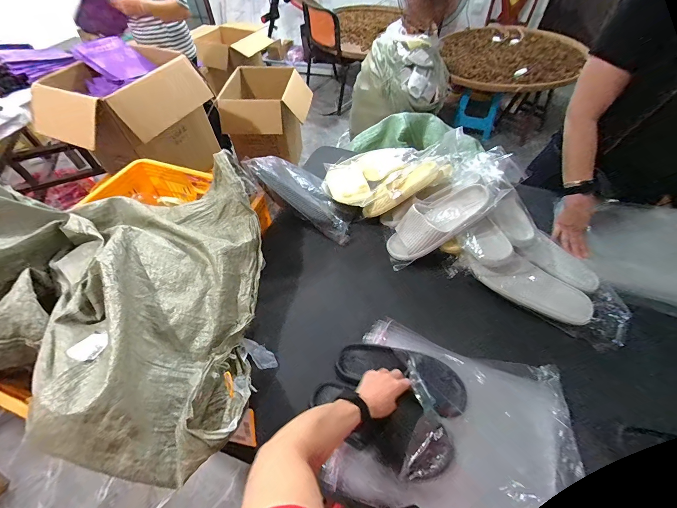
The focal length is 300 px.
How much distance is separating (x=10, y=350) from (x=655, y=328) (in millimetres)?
1280

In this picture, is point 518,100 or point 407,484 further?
point 518,100

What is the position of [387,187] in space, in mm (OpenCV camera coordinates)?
(134, -182, 813)

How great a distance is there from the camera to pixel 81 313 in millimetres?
543

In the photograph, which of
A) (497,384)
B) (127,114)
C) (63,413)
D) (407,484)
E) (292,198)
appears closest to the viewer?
(63,413)

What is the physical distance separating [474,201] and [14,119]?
6.200 ft

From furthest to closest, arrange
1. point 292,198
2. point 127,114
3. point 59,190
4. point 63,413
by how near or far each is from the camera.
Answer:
point 59,190, point 127,114, point 292,198, point 63,413

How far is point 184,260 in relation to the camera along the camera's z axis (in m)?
0.658

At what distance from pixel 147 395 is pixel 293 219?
21.47 inches

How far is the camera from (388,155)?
860 mm

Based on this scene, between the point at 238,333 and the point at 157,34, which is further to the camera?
the point at 157,34

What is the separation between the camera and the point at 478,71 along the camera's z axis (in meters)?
2.315

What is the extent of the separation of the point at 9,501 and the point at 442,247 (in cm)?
180.0

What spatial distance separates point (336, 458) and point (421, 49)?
262.9cm

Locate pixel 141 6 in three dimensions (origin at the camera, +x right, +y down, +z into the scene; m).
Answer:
(-1.071, -1.343, 1.615)

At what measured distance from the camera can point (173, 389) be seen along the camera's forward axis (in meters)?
0.535

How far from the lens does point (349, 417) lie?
456mm

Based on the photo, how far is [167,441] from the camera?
48.5 centimetres

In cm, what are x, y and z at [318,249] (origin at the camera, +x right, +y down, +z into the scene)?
(-5.8, -1.4, 86.7)

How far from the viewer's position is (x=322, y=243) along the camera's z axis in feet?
2.852

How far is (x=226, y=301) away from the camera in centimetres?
63.3

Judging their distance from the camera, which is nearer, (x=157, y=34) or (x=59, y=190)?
(x=157, y=34)

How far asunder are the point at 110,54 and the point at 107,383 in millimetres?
1635
